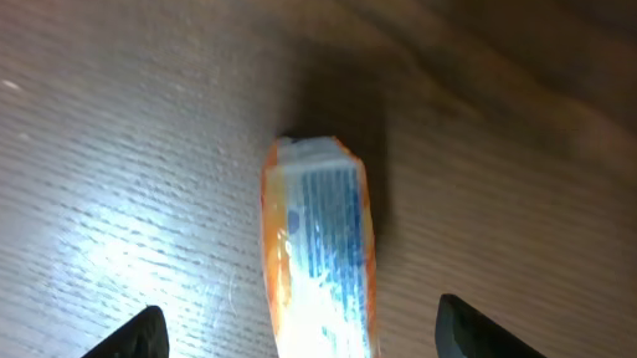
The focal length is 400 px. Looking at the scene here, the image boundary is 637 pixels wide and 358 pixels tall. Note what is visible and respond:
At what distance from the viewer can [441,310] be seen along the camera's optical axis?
0.309ft

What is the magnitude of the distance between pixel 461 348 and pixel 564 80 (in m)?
0.121

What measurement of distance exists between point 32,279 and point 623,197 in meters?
0.240

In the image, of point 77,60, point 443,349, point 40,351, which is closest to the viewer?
point 443,349

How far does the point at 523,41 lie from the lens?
0.152m

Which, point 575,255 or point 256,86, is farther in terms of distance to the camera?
point 575,255

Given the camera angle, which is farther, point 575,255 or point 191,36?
point 575,255

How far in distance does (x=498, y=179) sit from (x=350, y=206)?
94mm

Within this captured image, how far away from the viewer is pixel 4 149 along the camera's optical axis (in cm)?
13.9

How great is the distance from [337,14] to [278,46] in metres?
0.023

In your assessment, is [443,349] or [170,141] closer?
[443,349]

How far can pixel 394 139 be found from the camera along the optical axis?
6.09 inches

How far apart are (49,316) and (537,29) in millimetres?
218

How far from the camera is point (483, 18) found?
0.149 m

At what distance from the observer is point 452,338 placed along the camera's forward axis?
8.7 centimetres

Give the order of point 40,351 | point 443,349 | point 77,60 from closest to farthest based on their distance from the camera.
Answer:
1. point 443,349
2. point 77,60
3. point 40,351

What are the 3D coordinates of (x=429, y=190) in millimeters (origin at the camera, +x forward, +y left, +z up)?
(161, -43, -5)

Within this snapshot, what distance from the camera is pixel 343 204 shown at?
0.308ft

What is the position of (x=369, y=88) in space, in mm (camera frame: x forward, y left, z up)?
(149, -18, 33)

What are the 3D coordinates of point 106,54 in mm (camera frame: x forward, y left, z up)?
(136, 74, 43)

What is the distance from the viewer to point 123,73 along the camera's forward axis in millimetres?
138

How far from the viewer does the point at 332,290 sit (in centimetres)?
9.6

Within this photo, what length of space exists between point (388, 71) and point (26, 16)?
12.6cm
